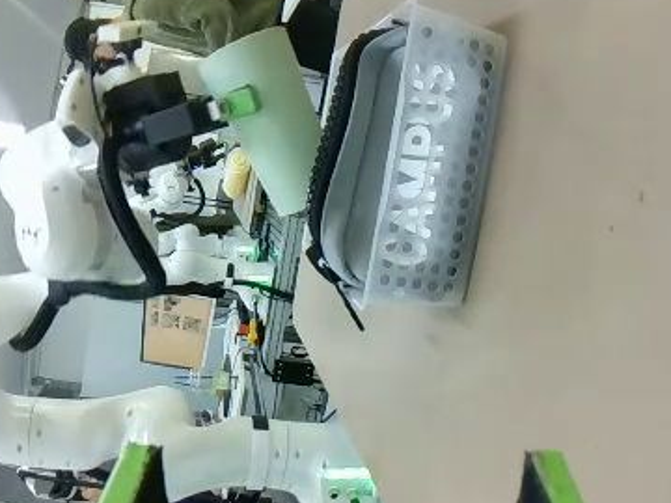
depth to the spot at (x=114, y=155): 56.8 cm
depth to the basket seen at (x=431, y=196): 45.5 cm
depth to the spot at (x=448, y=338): 55.5 cm
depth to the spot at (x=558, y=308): 40.3 cm
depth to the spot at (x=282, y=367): 225.9 cm
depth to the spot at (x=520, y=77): 48.1 cm
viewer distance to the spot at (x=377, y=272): 45.1 cm
